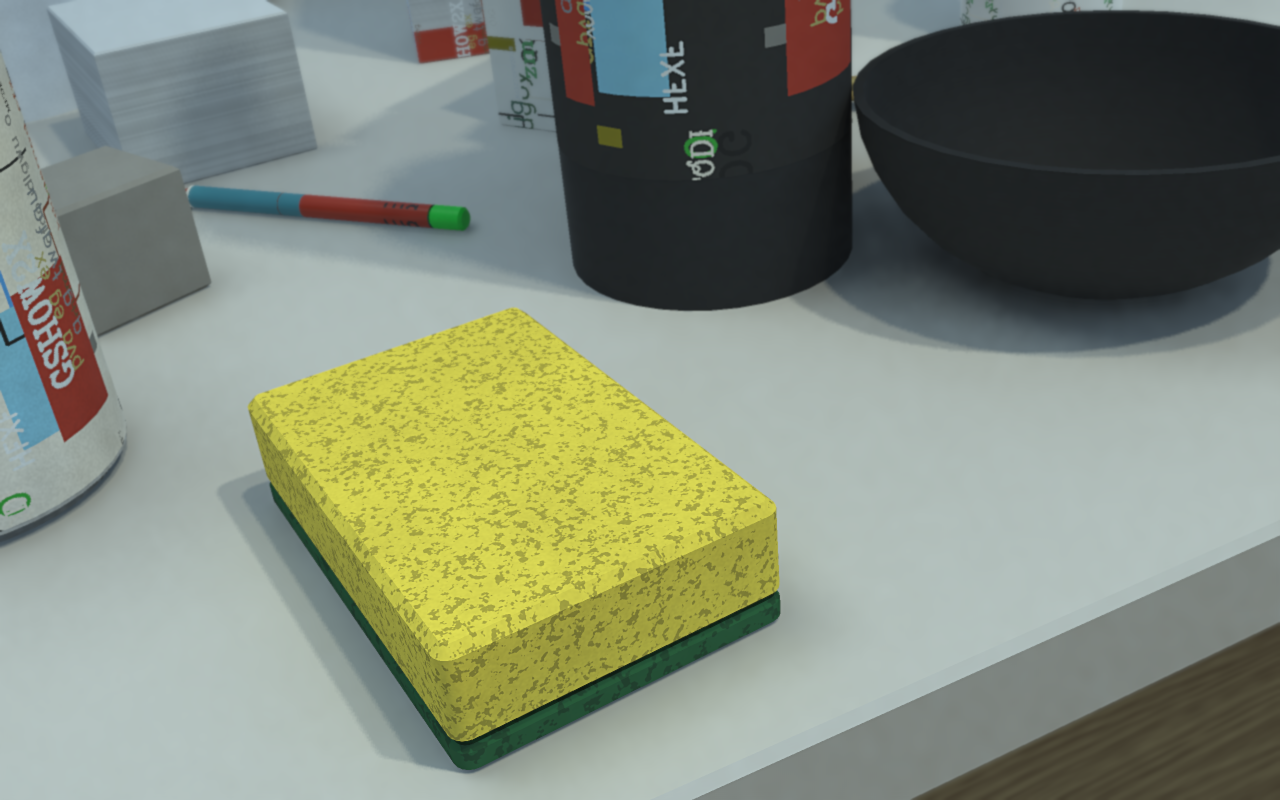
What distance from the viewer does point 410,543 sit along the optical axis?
0.246 meters

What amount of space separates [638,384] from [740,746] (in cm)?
13.1

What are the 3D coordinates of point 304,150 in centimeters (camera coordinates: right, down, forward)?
(-13.4, -9.9, 52.6)

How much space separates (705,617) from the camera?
0.249 metres

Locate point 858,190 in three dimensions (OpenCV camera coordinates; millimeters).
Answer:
(74, -71, 444)

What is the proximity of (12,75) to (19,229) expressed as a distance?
34.3cm

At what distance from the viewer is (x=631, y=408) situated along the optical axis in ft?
0.920

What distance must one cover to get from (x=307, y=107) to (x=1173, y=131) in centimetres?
31.8

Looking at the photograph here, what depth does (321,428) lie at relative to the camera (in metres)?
0.285

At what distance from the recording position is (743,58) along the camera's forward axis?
34.2 centimetres

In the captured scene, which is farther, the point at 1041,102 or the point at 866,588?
the point at 1041,102

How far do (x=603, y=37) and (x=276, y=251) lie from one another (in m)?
0.155

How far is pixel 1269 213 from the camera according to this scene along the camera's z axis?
31.4 centimetres

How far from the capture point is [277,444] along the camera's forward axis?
0.283 metres

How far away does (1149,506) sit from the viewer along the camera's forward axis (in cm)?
28.2

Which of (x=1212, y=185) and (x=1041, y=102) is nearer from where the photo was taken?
(x=1212, y=185)

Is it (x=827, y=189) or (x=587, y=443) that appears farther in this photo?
(x=827, y=189)
